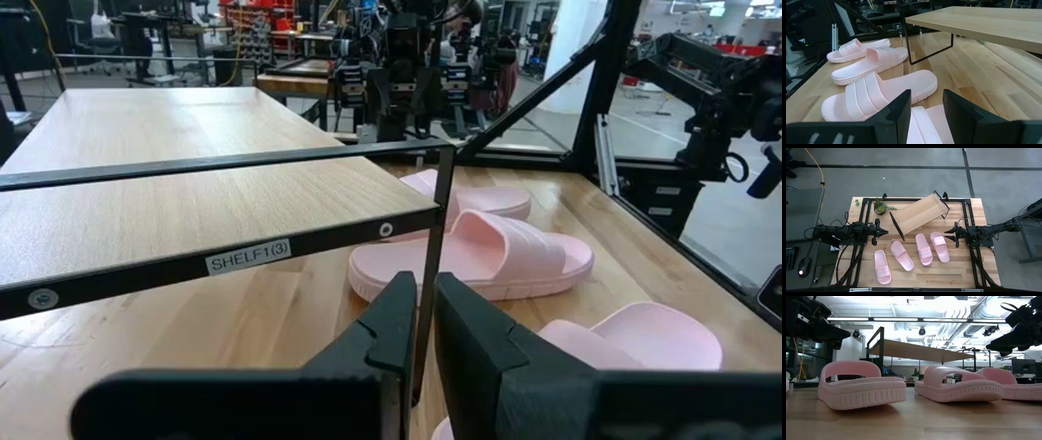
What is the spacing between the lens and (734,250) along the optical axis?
2522 mm

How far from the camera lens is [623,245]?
0.506m

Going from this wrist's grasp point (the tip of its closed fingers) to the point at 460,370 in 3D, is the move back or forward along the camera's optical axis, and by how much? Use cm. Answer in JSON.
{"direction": "back", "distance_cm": 3.5}

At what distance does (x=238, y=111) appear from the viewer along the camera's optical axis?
37.9 cm

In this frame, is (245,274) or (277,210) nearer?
(277,210)

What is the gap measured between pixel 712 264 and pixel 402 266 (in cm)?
39.3

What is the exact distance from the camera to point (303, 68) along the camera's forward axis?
2029 mm

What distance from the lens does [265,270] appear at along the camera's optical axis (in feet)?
1.326

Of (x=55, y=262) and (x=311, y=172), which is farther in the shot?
(x=311, y=172)

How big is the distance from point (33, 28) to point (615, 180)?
194.32 inches

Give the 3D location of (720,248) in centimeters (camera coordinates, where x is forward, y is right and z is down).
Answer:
(254.7, 212.7, 15.9)

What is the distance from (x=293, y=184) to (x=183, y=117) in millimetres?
195

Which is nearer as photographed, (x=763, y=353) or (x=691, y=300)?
(x=763, y=353)

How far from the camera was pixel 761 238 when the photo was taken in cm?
270.5

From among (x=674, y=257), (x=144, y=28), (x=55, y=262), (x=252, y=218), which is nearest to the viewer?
(x=55, y=262)

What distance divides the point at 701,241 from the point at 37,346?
3.295 meters

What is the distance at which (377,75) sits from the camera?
547 mm

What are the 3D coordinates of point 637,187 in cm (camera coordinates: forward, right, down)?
(77.4, 48.3, -7.0)

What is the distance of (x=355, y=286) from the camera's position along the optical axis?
14.27 inches

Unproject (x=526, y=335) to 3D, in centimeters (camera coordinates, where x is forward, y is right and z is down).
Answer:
(6.8, 2.3, 1.9)

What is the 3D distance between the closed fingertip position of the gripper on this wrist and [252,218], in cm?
10.6

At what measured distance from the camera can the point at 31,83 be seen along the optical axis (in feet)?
13.983

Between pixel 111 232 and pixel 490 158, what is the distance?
2.240ft

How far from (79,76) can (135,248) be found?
593.0 centimetres

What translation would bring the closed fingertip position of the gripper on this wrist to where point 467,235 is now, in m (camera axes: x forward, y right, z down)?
(0.311, 0.068, -0.006)

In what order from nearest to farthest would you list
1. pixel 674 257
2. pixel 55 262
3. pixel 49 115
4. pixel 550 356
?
pixel 550 356 < pixel 55 262 < pixel 49 115 < pixel 674 257

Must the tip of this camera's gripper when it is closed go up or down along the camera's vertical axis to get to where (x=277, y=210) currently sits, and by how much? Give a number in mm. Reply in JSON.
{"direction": "up", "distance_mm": 25}
